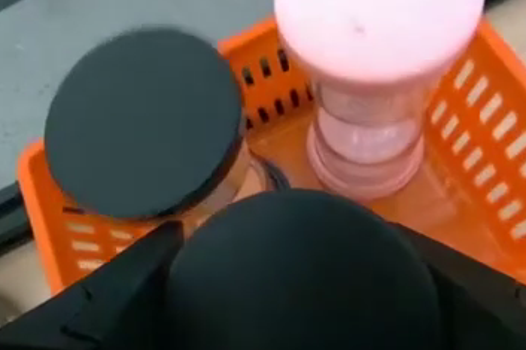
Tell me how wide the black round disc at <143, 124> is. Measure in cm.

Width-wise, the black round disc at <143, 124> comes in at 4.3 cm.

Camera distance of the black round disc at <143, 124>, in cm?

In this image, the depth of the black round disc at <143, 124> is roughly 10.0 cm.

